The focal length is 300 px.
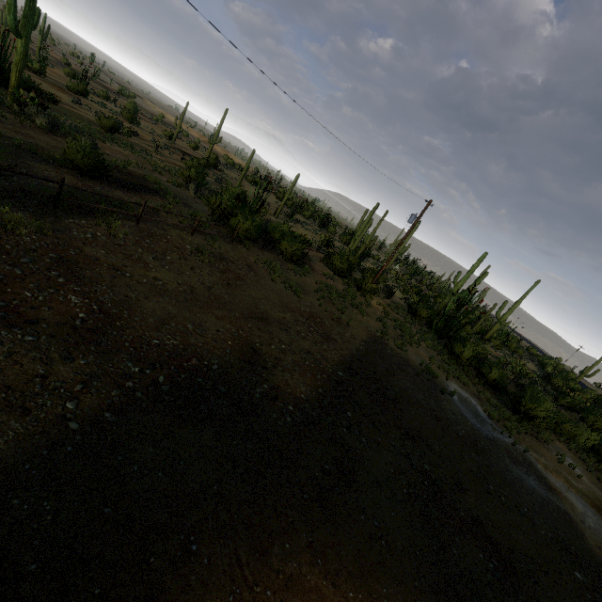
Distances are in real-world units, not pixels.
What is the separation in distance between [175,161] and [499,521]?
40576mm

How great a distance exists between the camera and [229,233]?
15.7 metres

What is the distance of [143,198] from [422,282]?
208 feet

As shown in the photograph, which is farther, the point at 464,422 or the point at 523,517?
the point at 464,422

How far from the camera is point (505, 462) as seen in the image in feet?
36.8

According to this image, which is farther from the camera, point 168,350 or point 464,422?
point 464,422

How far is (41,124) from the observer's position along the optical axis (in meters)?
17.4

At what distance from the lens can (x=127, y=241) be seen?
9.61 m

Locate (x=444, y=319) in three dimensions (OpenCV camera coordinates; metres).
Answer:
(12.12, 1.55, 25.42)

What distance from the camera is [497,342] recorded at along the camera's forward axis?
38781mm

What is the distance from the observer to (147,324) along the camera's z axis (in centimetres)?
662

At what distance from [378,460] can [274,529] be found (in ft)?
11.6

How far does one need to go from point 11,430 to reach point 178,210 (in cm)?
1365

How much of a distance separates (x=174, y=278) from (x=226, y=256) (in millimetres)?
4487

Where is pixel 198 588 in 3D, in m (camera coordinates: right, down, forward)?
(-1.10, 3.10, 3.25)

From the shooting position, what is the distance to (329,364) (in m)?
10.0

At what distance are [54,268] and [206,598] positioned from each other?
6.87 m

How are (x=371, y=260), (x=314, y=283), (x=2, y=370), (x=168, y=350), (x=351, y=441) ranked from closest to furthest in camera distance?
(x=2, y=370) → (x=168, y=350) → (x=351, y=441) → (x=314, y=283) → (x=371, y=260)

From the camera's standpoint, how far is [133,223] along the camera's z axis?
1107 centimetres

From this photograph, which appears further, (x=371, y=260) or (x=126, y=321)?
(x=371, y=260)

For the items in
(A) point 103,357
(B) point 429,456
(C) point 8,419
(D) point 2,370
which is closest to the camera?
(C) point 8,419

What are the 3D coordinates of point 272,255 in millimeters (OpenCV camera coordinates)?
(-1705, -2712, 17891)

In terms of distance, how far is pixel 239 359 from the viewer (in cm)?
729
